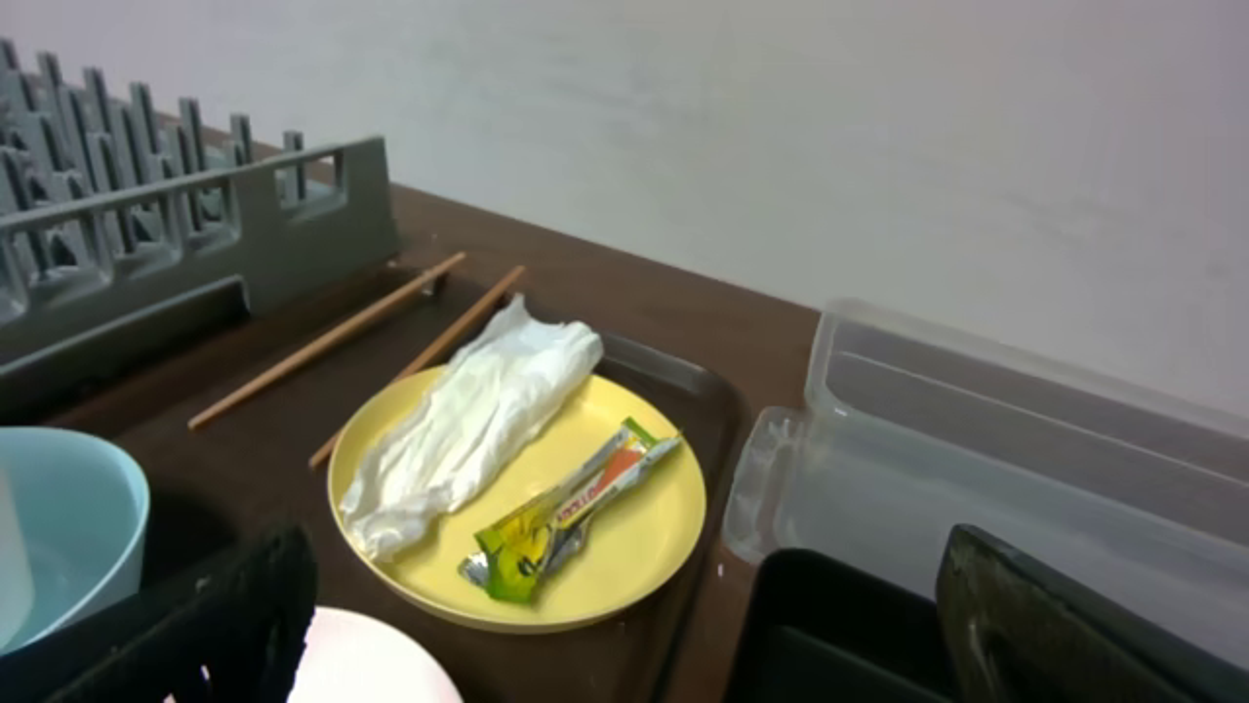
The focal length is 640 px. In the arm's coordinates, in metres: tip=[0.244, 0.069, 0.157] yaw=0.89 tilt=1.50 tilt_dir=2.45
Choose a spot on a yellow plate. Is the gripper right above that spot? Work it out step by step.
Yellow plate: at (644, 530)
Going straight down, the gripper lands: below the image
Gap right in the image ≈ 0.034 m
Gap up in the image ≈ 0.168 m
Image right, in the arm's axes = (cos(yaw), sin(yaw)) = (cos(0.89), sin(0.89)) = (0.629, 0.777)
Image up, in the arm's axes = (-sin(yaw), cos(yaw)) = (-0.777, 0.629)
Move = gap right * image right + gap up * image up = 0.034 * (0.629, 0.777) + 0.168 * (-0.777, 0.629) = (-0.109, 0.132) m
Goal = tip + move = (0.244, 0.069) + (-0.109, 0.132) = (0.135, 0.201) m
Distance to move = sqrt((-0.109)^2 + 0.132^2) = 0.171 m
Lined up (within 0.02 m)? 0.171 >= 0.02, so no
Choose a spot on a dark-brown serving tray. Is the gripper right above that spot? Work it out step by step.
Dark-brown serving tray: at (231, 481)
Going straight down, the gripper lands: below the image
Gap right in the image ≈ -0.165 m
Gap up in the image ≈ 0.165 m
Image right, in the arm's axes = (cos(yaw), sin(yaw)) = (cos(0.89), sin(0.89)) = (0.629, 0.777)
Image up, in the arm's axes = (-sin(yaw), cos(yaw)) = (-0.777, 0.629)
Move = gap right * image right + gap up * image up = -0.165 * (0.629, 0.777) + 0.165 * (-0.777, 0.629) = (-0.232, -0.024) m
Goal = tip + move = (0.244, 0.069) + (-0.232, -0.024) = (0.012, 0.045) m
Distance to move = sqrt((-0.232)^2 + (-0.024)^2) = 0.233 m
Lined up (within 0.02 m)? 0.233 >= 0.02, so no
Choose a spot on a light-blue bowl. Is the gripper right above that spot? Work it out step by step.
Light-blue bowl: at (75, 479)
Going straight down, the gripper lands: below the image
Gap right in the image ≈ -0.199 m
Gap up in the image ≈ 0.123 m
Image right, in the arm's axes = (cos(yaw), sin(yaw)) = (cos(0.89), sin(0.89)) = (0.629, 0.777)
Image up, in the arm's axes = (-sin(yaw), cos(yaw)) = (-0.777, 0.629)
Move = gap right * image right + gap up * image up = -0.199 * (0.629, 0.777) + 0.123 * (-0.777, 0.629) = (-0.221, -0.077) m
Goal = tip + move = (0.244, 0.069) + (-0.221, -0.077) = (0.023, -0.008) m
Distance to move = sqrt((-0.221)^2 + (-0.077)^2) = 0.234 m
Lined up (within 0.02 m)? 0.234 >= 0.02, so no
